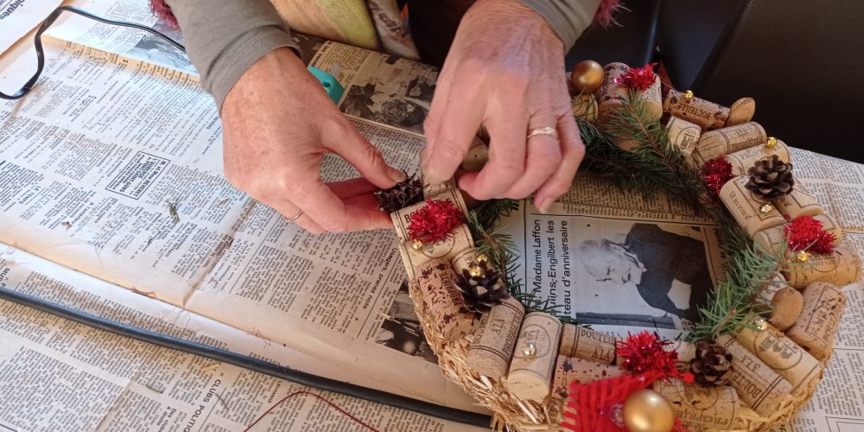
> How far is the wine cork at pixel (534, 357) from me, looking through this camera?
31.0 centimeters
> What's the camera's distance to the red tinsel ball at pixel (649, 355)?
30.7 centimeters
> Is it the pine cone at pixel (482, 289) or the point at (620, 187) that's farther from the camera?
the point at (620, 187)
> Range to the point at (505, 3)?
34.5 centimeters
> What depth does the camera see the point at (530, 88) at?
31.2 centimeters
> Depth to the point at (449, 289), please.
34.4 centimeters
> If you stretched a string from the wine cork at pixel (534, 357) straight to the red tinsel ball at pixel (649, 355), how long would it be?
5.3 centimeters
